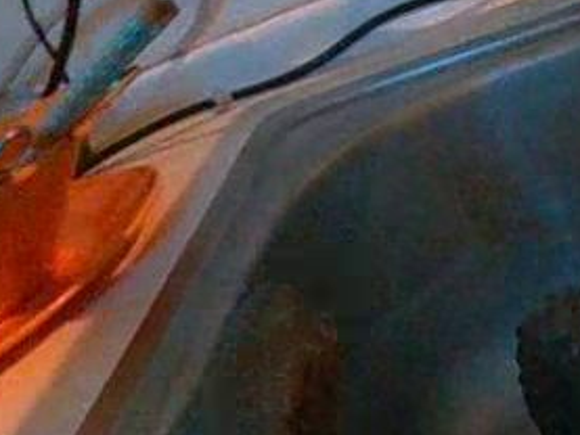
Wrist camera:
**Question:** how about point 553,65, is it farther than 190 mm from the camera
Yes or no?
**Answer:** Yes.

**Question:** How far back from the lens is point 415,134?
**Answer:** 415 mm.

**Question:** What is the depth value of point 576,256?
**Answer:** 428 mm.

